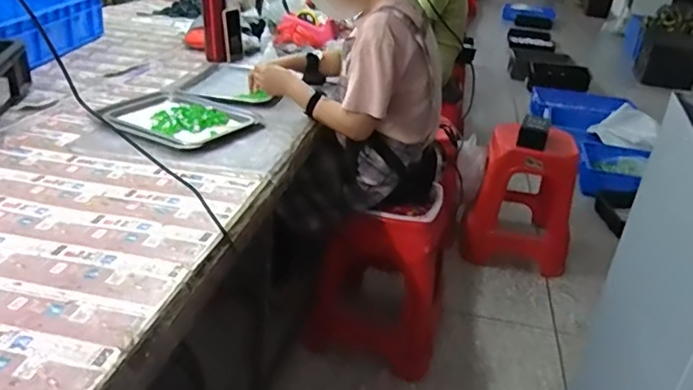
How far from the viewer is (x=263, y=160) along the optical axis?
1.125 metres

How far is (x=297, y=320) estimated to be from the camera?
147.0 cm

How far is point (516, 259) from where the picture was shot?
204.2cm

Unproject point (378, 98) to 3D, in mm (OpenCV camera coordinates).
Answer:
(71, -213, 1236)

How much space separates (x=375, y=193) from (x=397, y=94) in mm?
267

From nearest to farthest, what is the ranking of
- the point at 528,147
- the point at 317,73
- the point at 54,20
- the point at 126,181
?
the point at 126,181, the point at 317,73, the point at 54,20, the point at 528,147

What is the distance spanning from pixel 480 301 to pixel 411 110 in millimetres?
855

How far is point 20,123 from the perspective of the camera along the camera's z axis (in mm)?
1300

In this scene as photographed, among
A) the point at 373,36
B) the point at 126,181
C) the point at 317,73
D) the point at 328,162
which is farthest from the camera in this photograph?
the point at 317,73

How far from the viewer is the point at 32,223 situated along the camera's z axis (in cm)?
91.4

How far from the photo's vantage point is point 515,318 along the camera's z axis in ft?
5.999

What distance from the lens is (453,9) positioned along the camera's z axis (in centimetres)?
231.9

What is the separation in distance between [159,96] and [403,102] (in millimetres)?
632

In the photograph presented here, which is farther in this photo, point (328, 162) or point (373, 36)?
point (328, 162)

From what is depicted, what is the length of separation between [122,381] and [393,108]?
886 mm

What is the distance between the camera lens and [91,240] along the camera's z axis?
87.8cm

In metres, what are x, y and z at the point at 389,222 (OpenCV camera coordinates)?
(0.112, 0.071, 1.452)

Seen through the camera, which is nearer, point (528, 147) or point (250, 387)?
point (250, 387)

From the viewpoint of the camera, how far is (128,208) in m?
0.952

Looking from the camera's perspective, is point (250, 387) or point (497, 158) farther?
point (497, 158)

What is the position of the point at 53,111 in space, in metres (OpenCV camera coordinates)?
(-0.712, -0.202, 1.356)

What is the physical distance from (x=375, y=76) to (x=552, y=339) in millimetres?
1035

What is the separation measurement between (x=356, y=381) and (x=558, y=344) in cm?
64.5
